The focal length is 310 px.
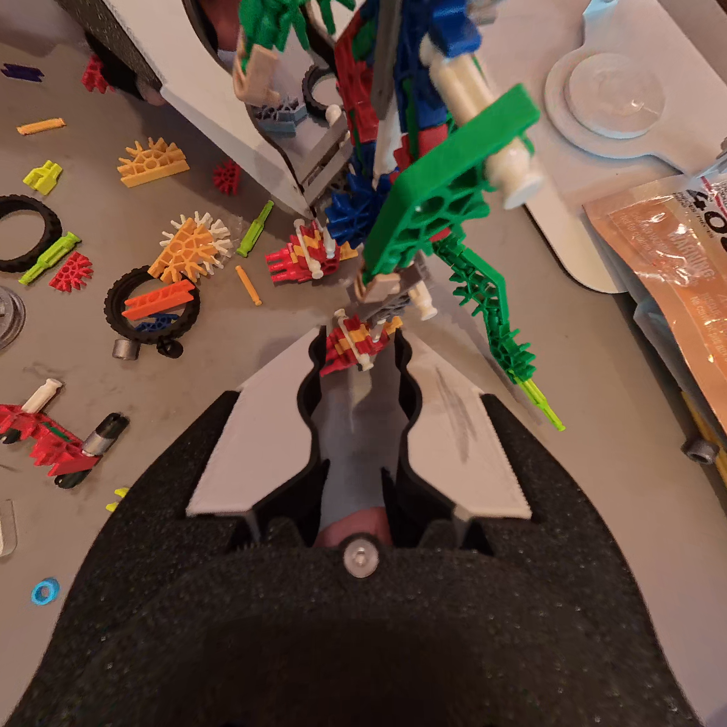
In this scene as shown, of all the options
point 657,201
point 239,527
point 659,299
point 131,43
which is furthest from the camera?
point 657,201

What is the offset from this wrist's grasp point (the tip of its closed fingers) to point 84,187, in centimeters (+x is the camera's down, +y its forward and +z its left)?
(-8.9, 2.7, 16.5)

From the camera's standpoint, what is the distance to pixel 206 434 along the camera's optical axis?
79 mm

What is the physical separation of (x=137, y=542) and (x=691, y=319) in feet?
0.772

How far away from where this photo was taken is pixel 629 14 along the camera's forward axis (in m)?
0.210

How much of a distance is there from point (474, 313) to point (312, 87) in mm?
182

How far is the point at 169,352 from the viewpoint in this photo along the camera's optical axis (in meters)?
0.155

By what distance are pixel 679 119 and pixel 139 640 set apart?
1.115 feet

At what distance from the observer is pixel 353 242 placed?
115mm

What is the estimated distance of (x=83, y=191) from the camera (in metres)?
0.179

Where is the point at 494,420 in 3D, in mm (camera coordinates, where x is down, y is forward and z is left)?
(16, 85, -37)

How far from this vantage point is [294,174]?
12.7 centimetres

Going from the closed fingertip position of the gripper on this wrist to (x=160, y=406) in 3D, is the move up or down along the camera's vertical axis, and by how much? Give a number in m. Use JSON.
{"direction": "down", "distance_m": 0.037}

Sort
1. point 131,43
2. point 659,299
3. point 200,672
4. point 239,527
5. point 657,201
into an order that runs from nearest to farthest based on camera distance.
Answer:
1. point 200,672
2. point 239,527
3. point 131,43
4. point 659,299
5. point 657,201

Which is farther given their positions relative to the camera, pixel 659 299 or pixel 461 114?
pixel 659 299

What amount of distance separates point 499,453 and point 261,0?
0.121 m

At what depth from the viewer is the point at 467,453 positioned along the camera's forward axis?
0.246ft

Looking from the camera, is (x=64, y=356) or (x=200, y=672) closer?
(x=200, y=672)

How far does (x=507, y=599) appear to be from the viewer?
4.7cm

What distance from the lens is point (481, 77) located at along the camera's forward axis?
4.9cm

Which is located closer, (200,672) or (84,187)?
(200,672)

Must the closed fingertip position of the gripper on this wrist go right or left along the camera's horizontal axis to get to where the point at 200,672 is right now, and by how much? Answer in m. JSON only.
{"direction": "left", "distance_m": 0.022}

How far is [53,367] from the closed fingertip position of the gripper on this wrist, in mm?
164

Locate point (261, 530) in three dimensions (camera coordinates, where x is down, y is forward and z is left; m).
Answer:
(0.035, 0.065, 0.022)

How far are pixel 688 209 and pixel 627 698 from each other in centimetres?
24.3

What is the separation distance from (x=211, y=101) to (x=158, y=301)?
0.092 m

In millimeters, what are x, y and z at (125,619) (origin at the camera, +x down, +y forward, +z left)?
(40, 47, 37)
